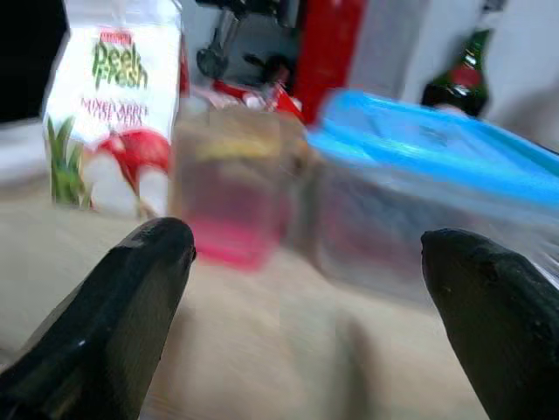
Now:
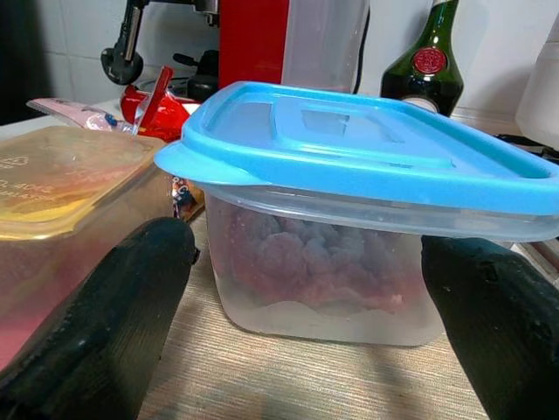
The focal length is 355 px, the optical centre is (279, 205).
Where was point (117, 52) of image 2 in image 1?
[210, 51]
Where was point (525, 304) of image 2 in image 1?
on the gripper
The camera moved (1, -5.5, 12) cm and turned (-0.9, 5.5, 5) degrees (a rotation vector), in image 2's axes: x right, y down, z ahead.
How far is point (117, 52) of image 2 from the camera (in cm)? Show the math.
Match in image 1: (210, 51)
Lens distortion: small
Without the rotation = (210, 51) rotated by (0.9, -5.5, -5) degrees = (159, 49)
Shift in x = 159 - 117 = 42 px
Pixels from centre = 159 - 279 = -120 px
Depth = (focal length · move right - pixels from centre · move ahead) / shift = (355 · 1 - (-120) · 12) / 42 = (355 - (-1440)) / 42 = 1795 / 42 = 42.7 cm
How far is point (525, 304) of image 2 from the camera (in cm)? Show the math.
Match in image 1: it moves with the camera, so can't triangulate
Depth by eye ≈ 6.2 cm
